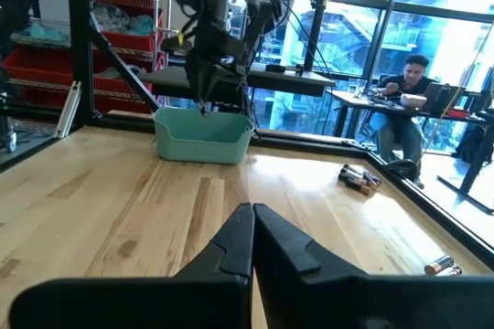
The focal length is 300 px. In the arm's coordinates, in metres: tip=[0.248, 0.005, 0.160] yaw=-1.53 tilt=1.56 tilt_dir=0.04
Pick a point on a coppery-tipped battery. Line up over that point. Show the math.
Coppery-tipped battery: pixel (444, 263)
Where the gripper would land: below the picture
Gap right in the picture ≈ 0.289 m
Gap up in the picture ≈ 0.207 m
Picture right, in the arm's axes = (cos(yaw), sin(yaw)) = (cos(-1.53), sin(-1.53)) = (0.041, -0.999)
Picture up, in the arm's axes = (-sin(yaw), cos(yaw)) = (0.999, 0.041)
Move = gap right × picture right + gap up × picture up = 0.289 × (0.041, -0.999) + 0.207 × (0.999, 0.041) = (0.219, -0.280) m
Goal = tip + move = (0.248, 0.005) + (0.219, -0.280) = (0.467, -0.275) m
Length of the move = √(0.219² + (-0.280)²) = 0.355 m
Lined up before the move (within 0.02 m)? 0.355 ≥ 0.02, so no
